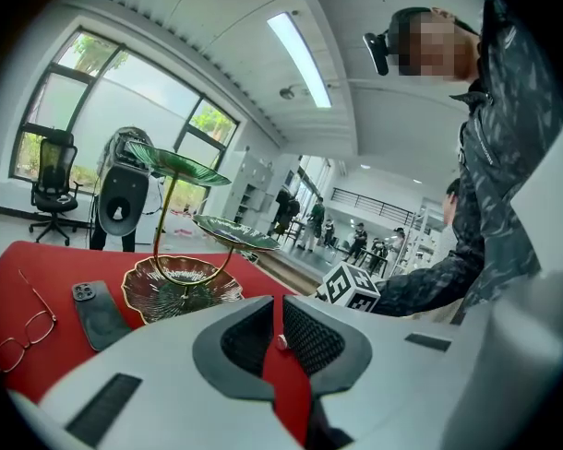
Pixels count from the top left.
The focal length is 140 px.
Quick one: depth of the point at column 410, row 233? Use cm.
around 193.5 cm
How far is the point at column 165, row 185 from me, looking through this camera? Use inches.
around 79.2 in
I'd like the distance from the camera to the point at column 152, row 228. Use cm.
around 152.0 cm
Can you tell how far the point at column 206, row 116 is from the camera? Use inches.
around 80.5 in
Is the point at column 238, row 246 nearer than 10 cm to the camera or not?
no
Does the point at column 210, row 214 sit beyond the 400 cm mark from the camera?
no
